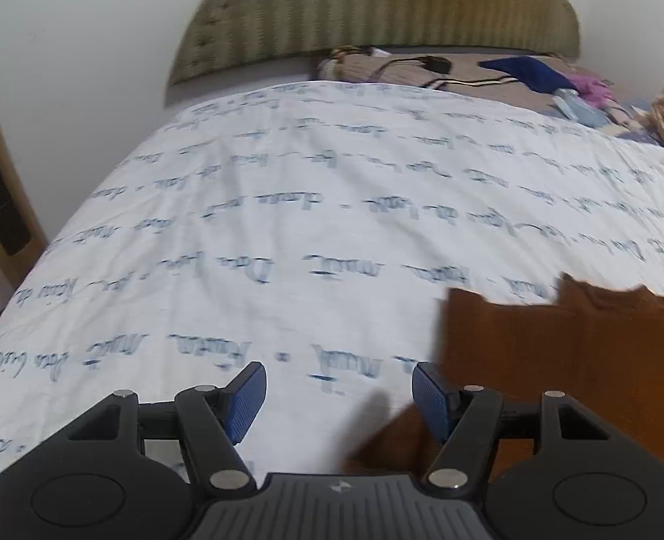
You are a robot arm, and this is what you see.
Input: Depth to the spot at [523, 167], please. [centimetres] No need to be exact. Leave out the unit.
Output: 35
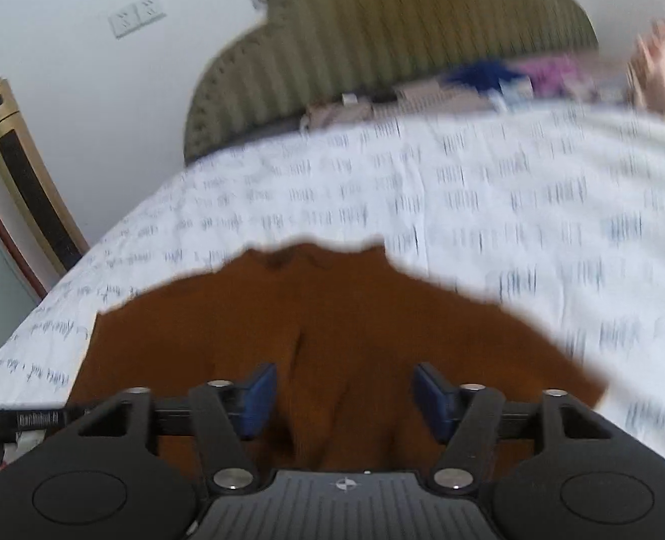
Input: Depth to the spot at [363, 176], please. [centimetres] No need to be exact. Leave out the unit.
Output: 49
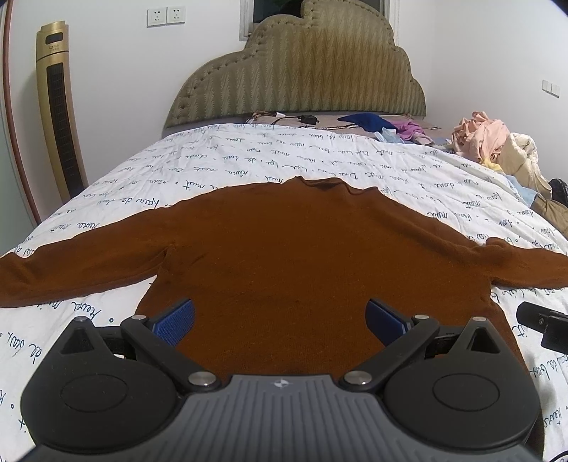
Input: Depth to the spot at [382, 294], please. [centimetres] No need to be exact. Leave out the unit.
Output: 27
